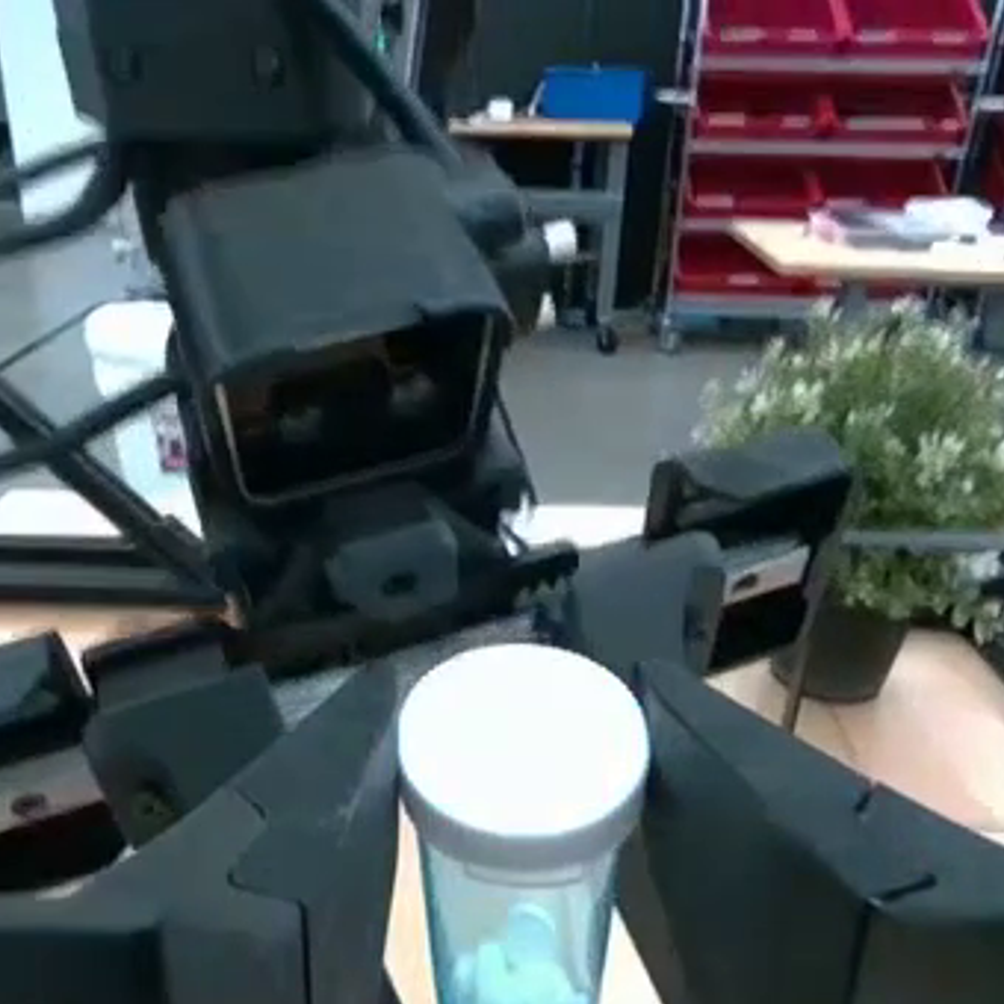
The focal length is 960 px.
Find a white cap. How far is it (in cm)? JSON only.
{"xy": [524, 736], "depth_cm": 9.9}
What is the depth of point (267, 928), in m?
0.052
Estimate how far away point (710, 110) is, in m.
3.561
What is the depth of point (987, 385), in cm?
46.0
